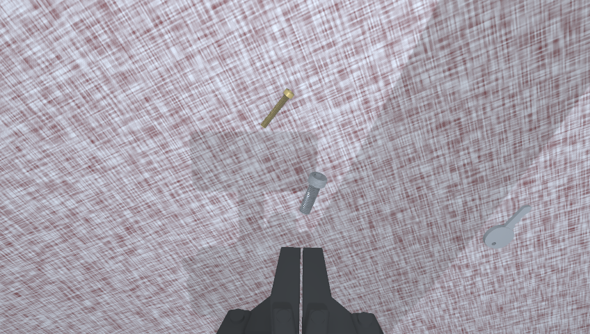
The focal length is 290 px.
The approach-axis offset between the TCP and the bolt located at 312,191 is 111 mm.
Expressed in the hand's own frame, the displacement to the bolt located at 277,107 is 19 mm left, 38 mm up and 116 mm forward.
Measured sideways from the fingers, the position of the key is 189 mm right.
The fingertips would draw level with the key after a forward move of 125 mm.
